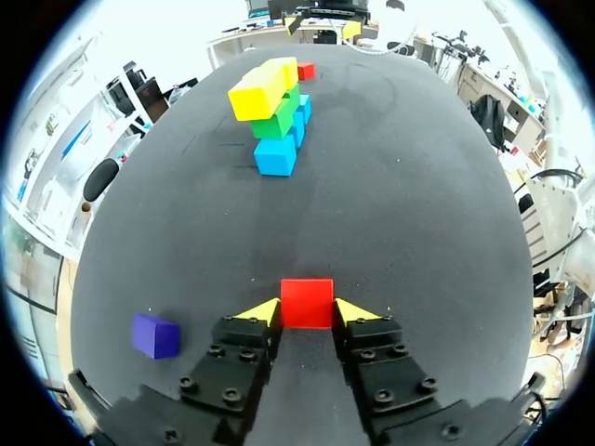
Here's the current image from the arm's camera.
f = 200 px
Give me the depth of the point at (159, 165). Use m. 0.215 m
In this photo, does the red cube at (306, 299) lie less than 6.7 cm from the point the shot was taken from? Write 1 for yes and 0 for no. 0
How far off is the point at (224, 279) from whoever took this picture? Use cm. 14.4 cm
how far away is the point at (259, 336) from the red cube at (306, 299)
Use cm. 4.7 cm
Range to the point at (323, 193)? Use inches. 6.9 in
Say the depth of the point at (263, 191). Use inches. 7.1 in
